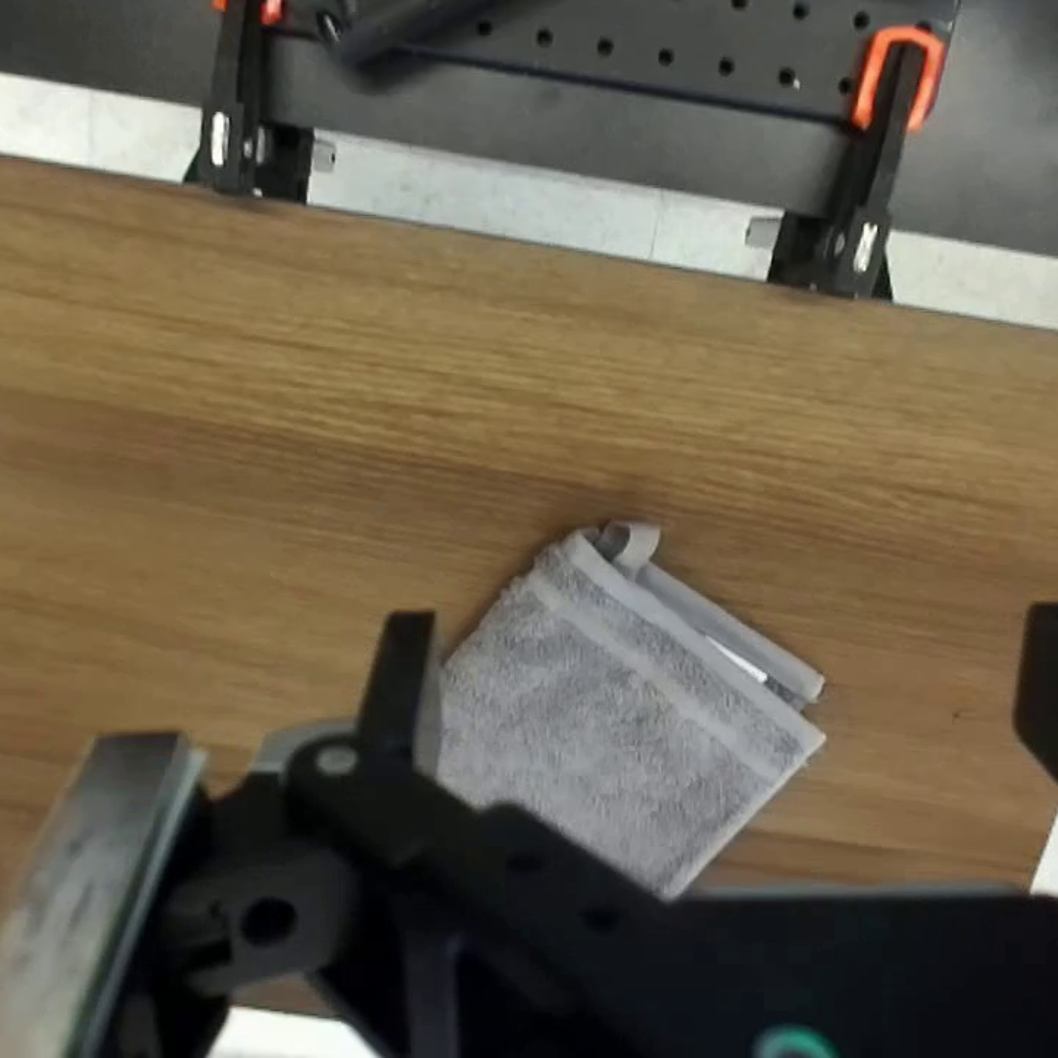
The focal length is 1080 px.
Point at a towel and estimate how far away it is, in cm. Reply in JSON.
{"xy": [612, 720], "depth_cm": 54.9}
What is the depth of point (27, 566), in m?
0.54
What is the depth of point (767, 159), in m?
0.47
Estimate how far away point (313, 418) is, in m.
0.51
